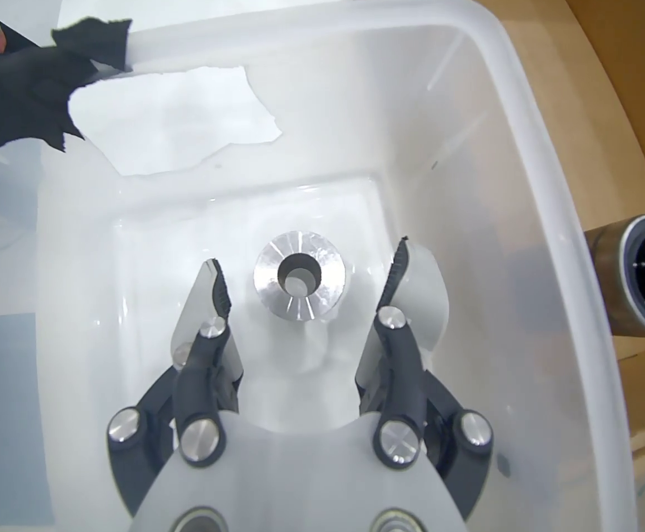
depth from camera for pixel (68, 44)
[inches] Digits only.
2.5
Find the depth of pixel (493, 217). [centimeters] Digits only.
8.8
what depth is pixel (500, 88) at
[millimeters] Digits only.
77
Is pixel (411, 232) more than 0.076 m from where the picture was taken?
Yep
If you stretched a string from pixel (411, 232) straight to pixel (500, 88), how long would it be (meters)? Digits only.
0.080
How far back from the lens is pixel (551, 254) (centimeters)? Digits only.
7.0
